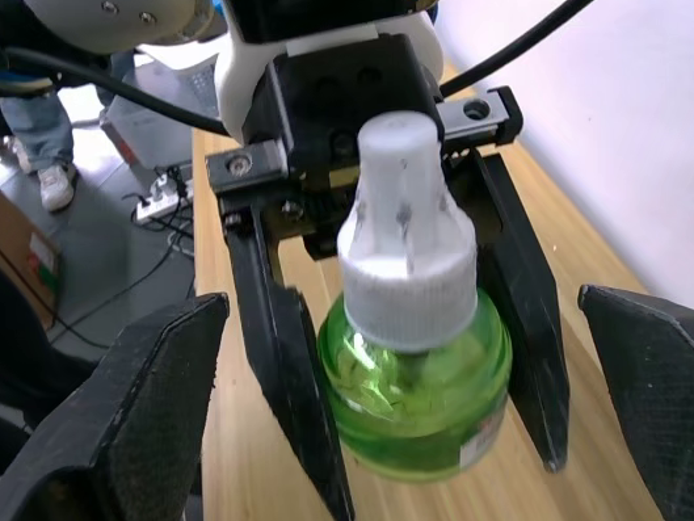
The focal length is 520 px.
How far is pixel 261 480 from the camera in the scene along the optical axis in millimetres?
286

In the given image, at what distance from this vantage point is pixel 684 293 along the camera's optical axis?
0.29 meters

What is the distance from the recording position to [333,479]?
10.7 cm

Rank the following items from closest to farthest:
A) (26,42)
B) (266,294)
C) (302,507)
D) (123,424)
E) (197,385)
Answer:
1. (123,424)
2. (197,385)
3. (266,294)
4. (26,42)
5. (302,507)

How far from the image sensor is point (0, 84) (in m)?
0.21

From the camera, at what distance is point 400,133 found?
84 millimetres

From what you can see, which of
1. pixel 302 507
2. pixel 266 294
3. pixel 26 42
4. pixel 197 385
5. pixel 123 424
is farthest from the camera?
pixel 302 507

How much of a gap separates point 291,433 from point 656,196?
0.27 meters

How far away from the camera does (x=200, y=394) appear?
0.285 feet

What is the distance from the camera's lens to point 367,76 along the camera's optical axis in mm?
122

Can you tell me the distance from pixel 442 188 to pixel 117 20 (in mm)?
160

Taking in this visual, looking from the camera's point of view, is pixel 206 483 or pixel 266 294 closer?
pixel 266 294

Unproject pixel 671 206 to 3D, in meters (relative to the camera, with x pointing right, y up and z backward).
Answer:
(0.181, 0.030, -0.277)

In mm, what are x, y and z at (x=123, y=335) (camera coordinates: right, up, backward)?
(-33, -11, -77)

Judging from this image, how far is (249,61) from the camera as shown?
0.12 m

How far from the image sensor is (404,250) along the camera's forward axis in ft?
0.29

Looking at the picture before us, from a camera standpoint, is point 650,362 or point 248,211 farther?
point 248,211

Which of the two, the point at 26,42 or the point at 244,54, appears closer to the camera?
the point at 244,54

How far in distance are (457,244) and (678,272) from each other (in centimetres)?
26.1

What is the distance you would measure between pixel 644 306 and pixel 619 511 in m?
0.21

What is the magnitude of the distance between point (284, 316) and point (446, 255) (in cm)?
4.3

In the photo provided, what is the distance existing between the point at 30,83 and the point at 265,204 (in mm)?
153

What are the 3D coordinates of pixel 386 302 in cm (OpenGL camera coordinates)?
(0.7, -0.8, -9.3)
